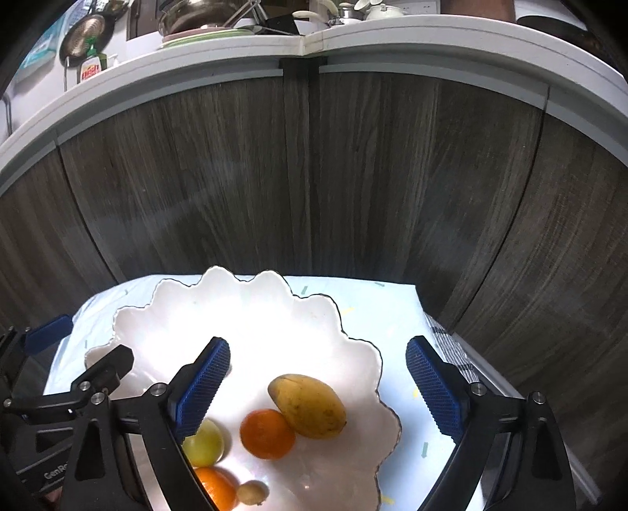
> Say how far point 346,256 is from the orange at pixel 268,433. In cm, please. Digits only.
38.2
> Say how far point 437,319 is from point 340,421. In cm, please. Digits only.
24.7
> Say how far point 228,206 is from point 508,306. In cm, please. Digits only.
47.3
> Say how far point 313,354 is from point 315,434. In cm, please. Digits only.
8.0
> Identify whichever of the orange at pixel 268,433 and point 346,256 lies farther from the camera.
point 346,256
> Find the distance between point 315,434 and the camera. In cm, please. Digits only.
14.7
